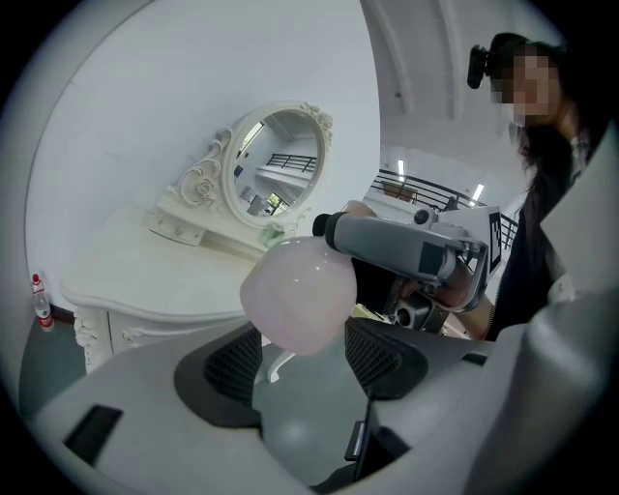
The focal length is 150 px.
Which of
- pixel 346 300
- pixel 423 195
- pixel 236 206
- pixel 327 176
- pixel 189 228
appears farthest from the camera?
pixel 423 195

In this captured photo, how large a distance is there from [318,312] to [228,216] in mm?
627

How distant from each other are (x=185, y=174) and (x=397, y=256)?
625 millimetres

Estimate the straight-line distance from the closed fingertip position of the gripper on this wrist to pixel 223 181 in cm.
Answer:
57.9

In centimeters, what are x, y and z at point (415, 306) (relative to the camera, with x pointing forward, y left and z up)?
(9.2, -8.1, -4.6)

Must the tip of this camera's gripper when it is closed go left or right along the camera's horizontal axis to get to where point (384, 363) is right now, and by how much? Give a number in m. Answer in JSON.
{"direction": "right", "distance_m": 0.028}

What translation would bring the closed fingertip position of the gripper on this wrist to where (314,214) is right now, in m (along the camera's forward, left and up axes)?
(0.821, -0.034, 0.261)

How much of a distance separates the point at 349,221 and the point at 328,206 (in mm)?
972

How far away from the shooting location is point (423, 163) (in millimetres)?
3511

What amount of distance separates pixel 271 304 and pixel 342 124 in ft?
3.436

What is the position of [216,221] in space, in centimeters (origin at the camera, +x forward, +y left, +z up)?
(54.2, 38.1, 10.1)

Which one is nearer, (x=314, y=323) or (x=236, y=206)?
(x=314, y=323)

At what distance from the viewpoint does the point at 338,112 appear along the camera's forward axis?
2.209ft

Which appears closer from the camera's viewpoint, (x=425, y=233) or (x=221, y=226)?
(x=425, y=233)

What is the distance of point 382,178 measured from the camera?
3.312 metres

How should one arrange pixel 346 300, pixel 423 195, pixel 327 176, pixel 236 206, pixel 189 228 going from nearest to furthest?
pixel 346 300
pixel 189 228
pixel 236 206
pixel 327 176
pixel 423 195

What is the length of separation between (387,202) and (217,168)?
3.287 metres

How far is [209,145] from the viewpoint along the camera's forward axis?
1.384 feet

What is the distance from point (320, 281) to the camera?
0.259 feet

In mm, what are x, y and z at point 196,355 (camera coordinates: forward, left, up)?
(43, 46, -45)

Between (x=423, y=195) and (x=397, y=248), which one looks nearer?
(x=397, y=248)

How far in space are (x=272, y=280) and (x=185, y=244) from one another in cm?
49.7

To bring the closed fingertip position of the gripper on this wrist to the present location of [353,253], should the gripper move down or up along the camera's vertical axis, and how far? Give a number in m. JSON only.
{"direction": "up", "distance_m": 0.049}

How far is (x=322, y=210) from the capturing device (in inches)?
38.15

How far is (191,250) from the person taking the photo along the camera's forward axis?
41.1 cm

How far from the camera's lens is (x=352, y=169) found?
1.005 m

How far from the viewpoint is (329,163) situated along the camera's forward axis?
2.615 feet
